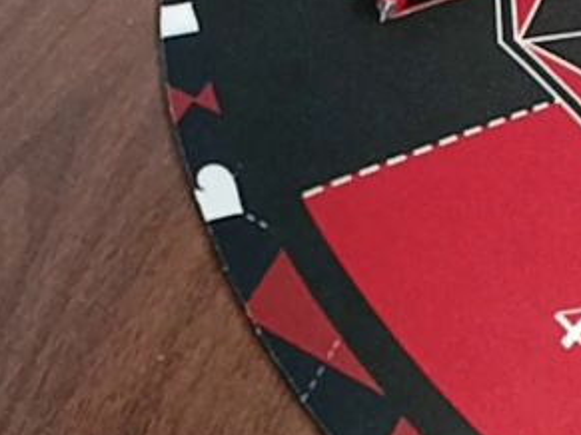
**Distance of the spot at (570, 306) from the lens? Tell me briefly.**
I'd say 15.2 centimeters.

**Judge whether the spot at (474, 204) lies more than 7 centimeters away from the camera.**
yep

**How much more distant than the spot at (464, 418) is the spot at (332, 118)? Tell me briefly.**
The spot at (332, 118) is 3.2 centimeters farther back.

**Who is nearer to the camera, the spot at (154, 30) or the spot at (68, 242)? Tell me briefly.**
The spot at (68, 242), I think.

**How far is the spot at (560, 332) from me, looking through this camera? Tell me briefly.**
14.9 centimeters or so.

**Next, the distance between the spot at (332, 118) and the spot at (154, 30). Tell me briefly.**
Close to 6.0 centimeters.

